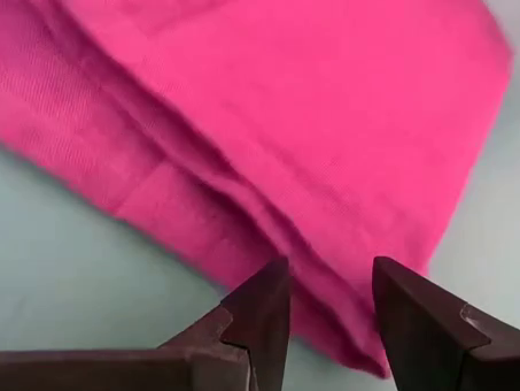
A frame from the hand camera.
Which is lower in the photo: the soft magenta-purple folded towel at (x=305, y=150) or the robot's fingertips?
the robot's fingertips
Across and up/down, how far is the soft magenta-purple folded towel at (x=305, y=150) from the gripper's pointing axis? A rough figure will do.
7 mm to the left, 31 mm up
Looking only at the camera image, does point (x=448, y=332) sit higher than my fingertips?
no
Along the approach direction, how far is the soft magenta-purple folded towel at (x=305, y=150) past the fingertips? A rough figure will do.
32 mm
